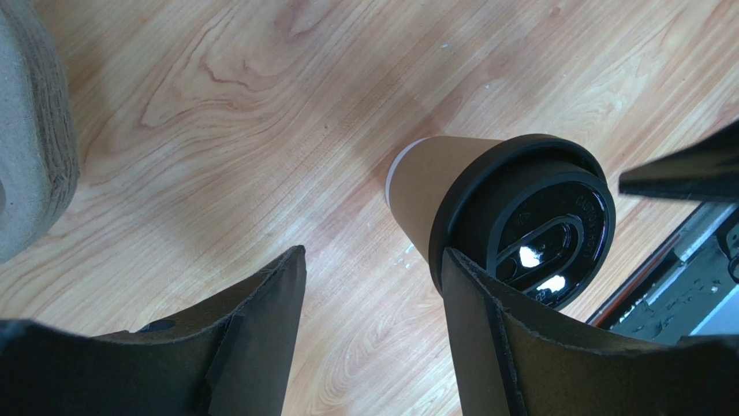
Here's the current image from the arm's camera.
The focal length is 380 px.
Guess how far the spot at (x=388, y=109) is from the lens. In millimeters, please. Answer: 220 mm
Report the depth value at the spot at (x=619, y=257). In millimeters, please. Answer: 347 mm
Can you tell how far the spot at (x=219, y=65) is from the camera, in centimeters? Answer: 18.2 cm
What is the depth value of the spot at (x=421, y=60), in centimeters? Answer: 21.6 cm
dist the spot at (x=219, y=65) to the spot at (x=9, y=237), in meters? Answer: 0.109 m
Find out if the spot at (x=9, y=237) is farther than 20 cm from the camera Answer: No
